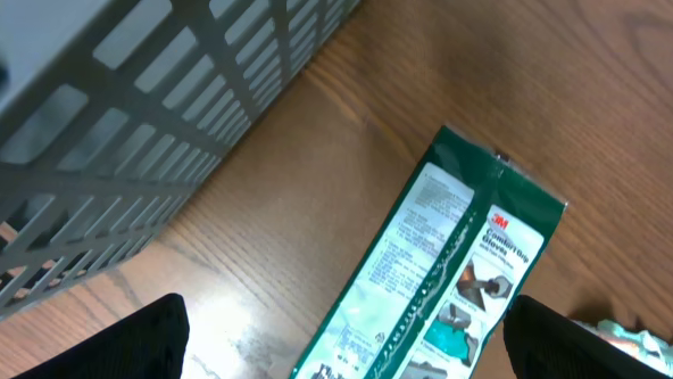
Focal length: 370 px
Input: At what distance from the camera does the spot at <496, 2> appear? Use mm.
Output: 356 mm
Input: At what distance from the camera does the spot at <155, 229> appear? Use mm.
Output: 279 mm
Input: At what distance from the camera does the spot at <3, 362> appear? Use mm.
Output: 317 mm
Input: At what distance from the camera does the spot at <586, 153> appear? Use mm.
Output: 347 mm
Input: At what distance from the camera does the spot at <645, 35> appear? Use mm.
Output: 359 mm
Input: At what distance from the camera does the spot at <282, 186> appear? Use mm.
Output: 334 mm
